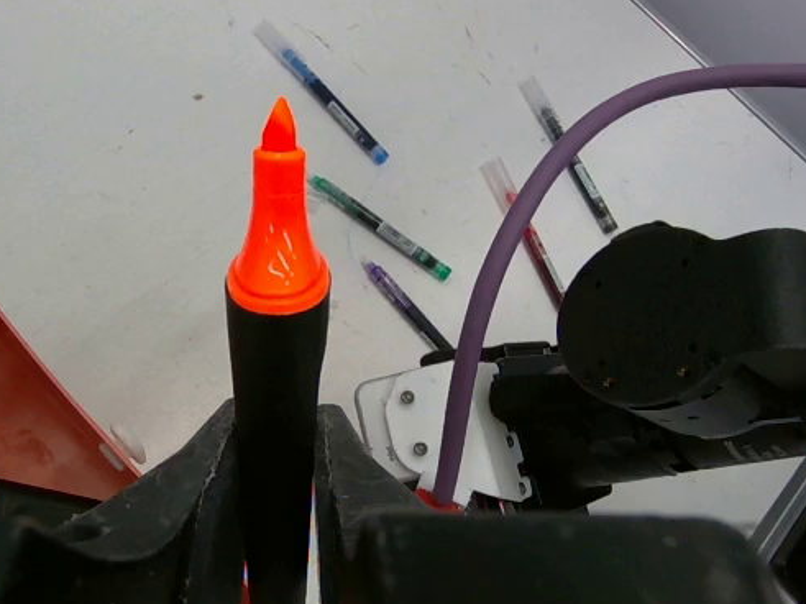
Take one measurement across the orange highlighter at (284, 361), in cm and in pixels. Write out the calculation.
Actual span ~ 1.6 cm
Opposite edges: (230, 358), (322, 364)
Span in pixels = sqrt((322 - 230)**2 + (364 - 358)**2) = 92 px
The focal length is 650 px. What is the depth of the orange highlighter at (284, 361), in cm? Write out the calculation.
Depth = focal length * actual span / span in pixels = 650 * 1.6 / 92 = 11.3 cm
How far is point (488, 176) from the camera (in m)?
0.48
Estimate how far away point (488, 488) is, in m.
0.25
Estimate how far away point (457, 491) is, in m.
0.24
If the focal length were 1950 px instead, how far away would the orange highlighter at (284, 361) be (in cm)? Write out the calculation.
Depth = focal length * actual span / span in pixels = 1950 * 1.6 / 92 = 33.9 cm
